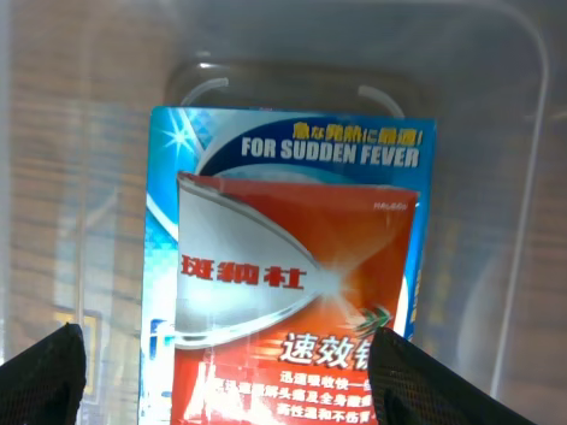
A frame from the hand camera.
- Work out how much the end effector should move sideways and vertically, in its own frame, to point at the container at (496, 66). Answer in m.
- Go 0.110 m to the right and 0.061 m up.
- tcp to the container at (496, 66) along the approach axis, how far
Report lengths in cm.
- Something like 9.9 cm.
